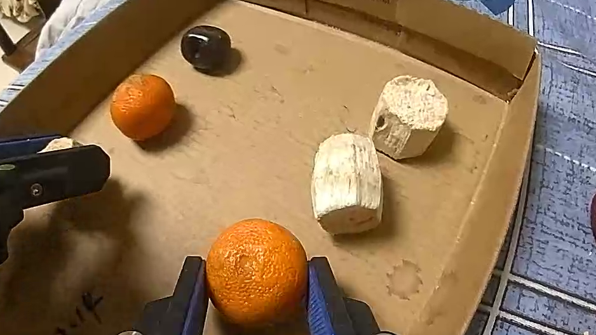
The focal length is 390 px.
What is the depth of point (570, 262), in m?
0.12
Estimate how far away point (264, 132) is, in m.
0.17
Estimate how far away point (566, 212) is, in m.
0.13
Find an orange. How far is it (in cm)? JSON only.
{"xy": [256, 272], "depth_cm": 10.5}
